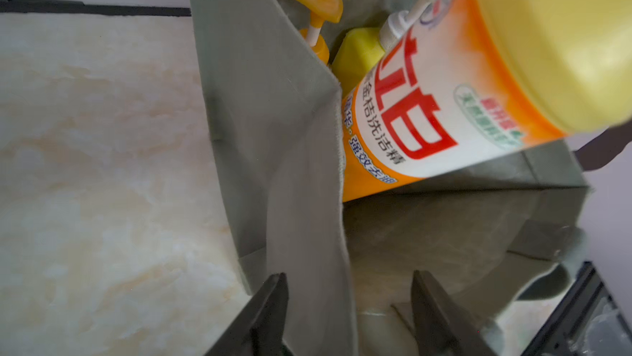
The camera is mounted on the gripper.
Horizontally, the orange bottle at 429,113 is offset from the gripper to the right.
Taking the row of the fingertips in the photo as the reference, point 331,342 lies below it.
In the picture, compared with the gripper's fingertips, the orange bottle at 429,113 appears higher.
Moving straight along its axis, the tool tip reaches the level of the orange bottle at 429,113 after 0.8 inches.
